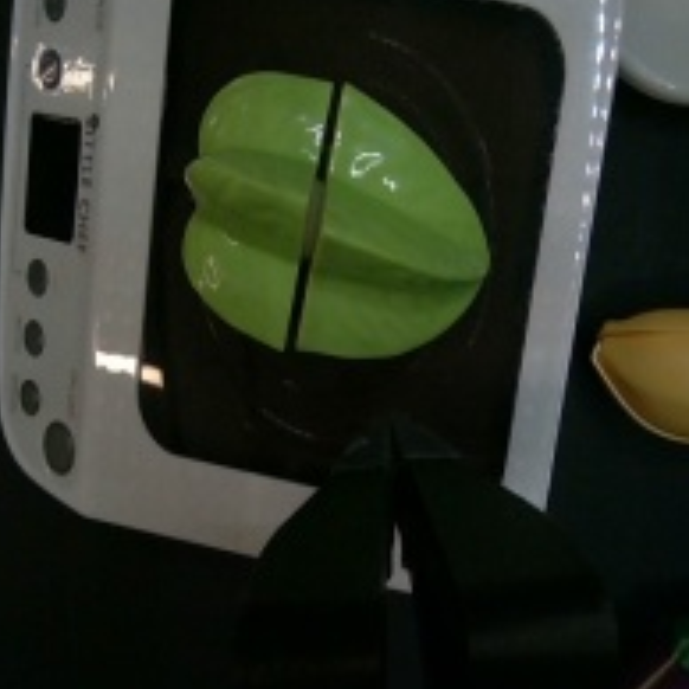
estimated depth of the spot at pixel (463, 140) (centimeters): 16.1
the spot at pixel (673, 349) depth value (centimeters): 16.8
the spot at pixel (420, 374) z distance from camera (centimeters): 16.6
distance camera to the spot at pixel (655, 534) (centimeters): 19.7
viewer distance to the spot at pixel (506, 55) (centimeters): 15.9
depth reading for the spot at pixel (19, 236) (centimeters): 17.9
